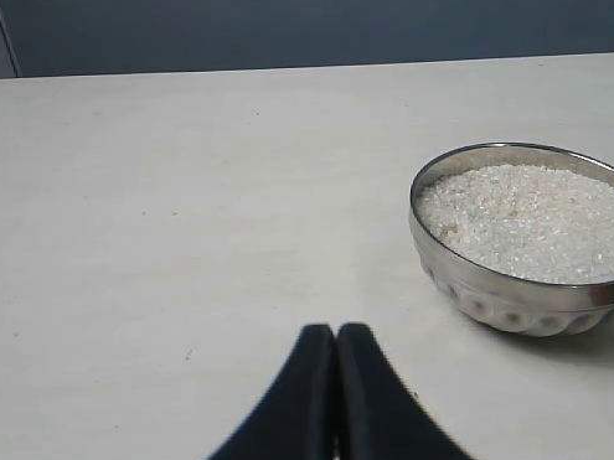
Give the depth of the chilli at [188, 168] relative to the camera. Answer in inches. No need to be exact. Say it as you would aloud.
No chilli in this image.
Give the pixel coordinates of the shiny steel bowl.
[537, 237]
